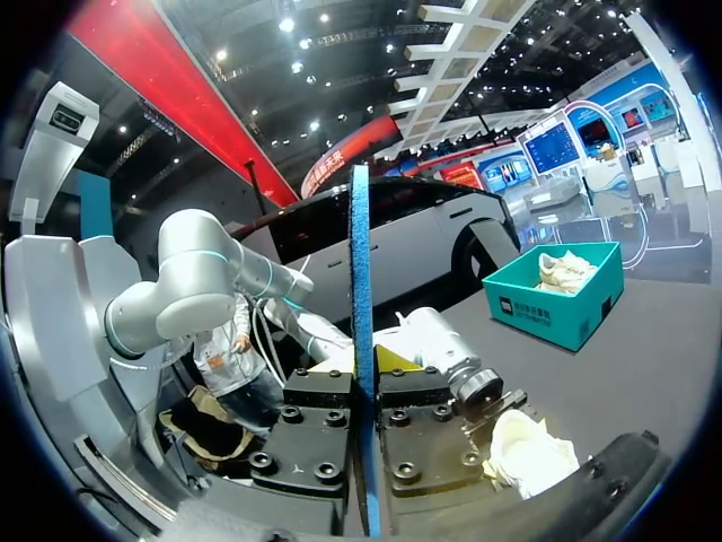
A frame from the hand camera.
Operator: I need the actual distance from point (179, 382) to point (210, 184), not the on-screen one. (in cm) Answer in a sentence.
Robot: Measured in 3D, the distance from point (179, 382) to point (210, 184) is 513.2 cm.
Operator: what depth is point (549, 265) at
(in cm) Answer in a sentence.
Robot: Point (549, 265) has a depth from the camera of 60.1 cm.
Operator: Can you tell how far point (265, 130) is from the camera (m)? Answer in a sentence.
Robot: Point (265, 130) has a depth from the camera of 5.349 m.
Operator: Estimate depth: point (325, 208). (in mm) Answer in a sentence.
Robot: Seen from the camera, point (325, 208) lies at a depth of 2653 mm.
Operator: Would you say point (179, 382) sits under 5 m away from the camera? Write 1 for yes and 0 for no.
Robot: 1
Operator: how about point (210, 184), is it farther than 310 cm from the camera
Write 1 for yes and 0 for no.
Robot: 1
